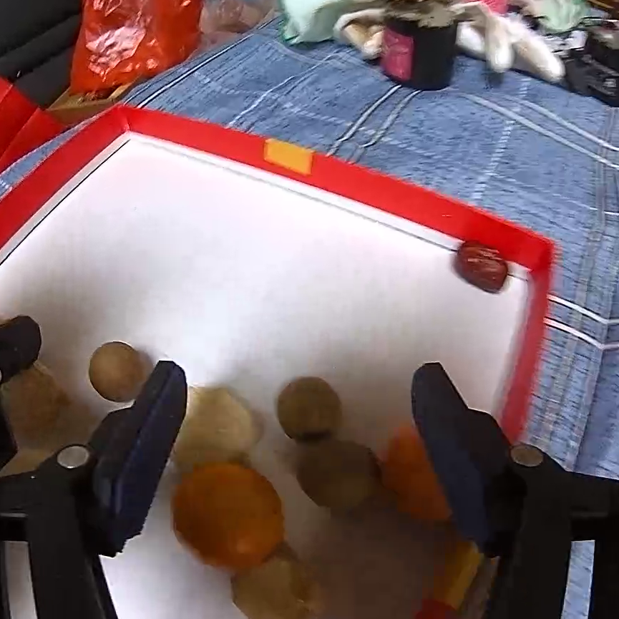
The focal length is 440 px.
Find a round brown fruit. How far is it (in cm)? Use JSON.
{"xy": [306, 404], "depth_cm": 14.5}
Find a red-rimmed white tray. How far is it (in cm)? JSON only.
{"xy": [250, 262], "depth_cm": 20.0}
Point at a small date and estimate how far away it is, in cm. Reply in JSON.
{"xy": [481, 265], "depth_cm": 17.7}
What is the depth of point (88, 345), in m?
0.175
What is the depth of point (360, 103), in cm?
28.0
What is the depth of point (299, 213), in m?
0.217
